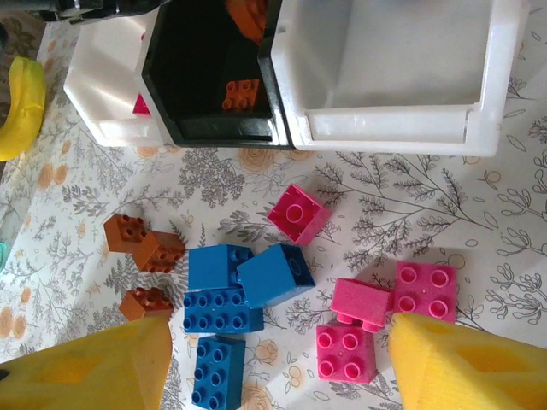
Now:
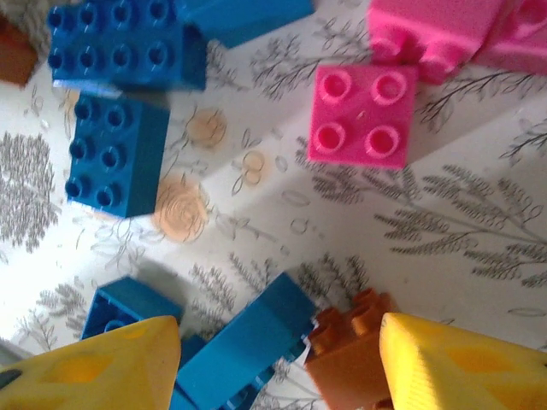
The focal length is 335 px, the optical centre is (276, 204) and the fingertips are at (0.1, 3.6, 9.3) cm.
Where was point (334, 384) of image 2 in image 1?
out of view
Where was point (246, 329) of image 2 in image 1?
out of view
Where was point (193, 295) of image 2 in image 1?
out of view
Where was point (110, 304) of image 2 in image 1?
out of view
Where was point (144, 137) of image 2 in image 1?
[233, 362]
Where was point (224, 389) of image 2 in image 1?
out of view
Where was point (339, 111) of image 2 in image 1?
[329, 352]
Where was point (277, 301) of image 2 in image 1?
out of view
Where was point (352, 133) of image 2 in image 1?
[337, 365]
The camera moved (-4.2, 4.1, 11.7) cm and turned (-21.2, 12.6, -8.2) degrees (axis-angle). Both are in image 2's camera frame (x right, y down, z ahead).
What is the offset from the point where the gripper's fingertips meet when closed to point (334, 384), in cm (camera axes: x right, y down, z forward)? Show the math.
Match in image 1: out of view, so can't triangulate
Estimated depth ~ 10.5 cm
Right of the camera = (x - centre x) * depth / focal length = (334 - 276) * 10.5 / 335 = 1.8 cm
Down from the camera = (y - centre y) * depth / focal length = (384 - 204) * 10.5 / 335 = 5.6 cm
From the fingertips = (right, down, depth) - fingertips = (1.8, 5.6, 10.5) - (0.1, 3.6, 9.3) = (1.7, 2.0, 1.2) cm
If I closed now, would that point be between the fingertips? no
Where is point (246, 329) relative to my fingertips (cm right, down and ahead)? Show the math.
Match in image 1: out of view, so can't triangulate
Estimated depth ~ 11.0 cm
Right of the camera = (x - centre x) * depth / focal length = (246 - 276) * 11.0 / 335 = -1.0 cm
Down from the camera = (y - centre y) * depth / focal length = (329 - 204) * 11.0 / 335 = 4.1 cm
From the fingertips = (right, down, depth) - fingertips = (-1.0, 4.1, 11.0) - (0.1, 3.6, 9.3) = (-1.1, 0.5, 1.7) cm
If I closed now, would that point be between the fingertips? maybe
